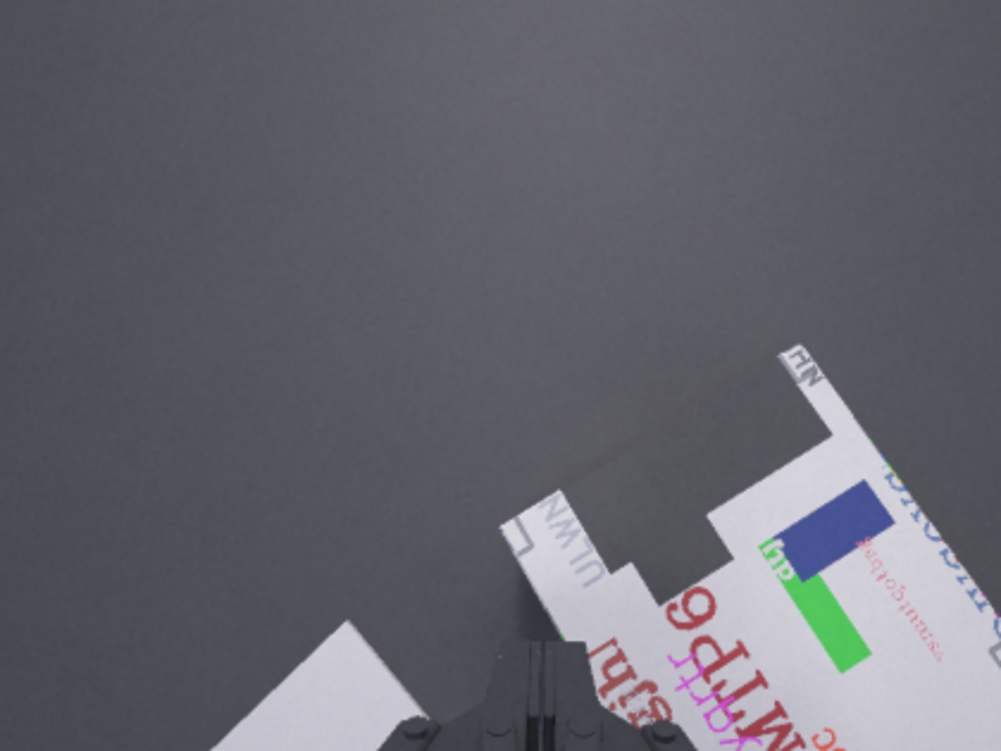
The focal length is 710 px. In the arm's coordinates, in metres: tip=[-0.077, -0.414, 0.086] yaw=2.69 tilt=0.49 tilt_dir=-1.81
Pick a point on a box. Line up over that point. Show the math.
Box: pixel (849, 687)
Where the gripper would land: (569, 627)
Gap right in the image ~ 0.081 m
Gap up in the image ~ -0.009 m
Image right, in the arm's axes = (cos(yaw), sin(yaw)) = (cos(2.69), sin(2.69)) = (-0.900, 0.436)
Image up, in the arm's axes = (-sin(yaw), cos(yaw)) = (-0.436, -0.900)
Move = gap right * image right + gap up * image up = 0.081 * (-0.900, 0.436) + (-0.009) * (-0.436, -0.900) = (-0.069, 0.043) m
Goal = tip + move = (-0.077, -0.414) + (-0.069, 0.043) = (-0.146, -0.371) m
Length of the move = sqrt((-0.069)**2 + 0.043**2) = 0.081 m
Lined up before the move (within 0.02 m)? 0.081 >= 0.02, so no
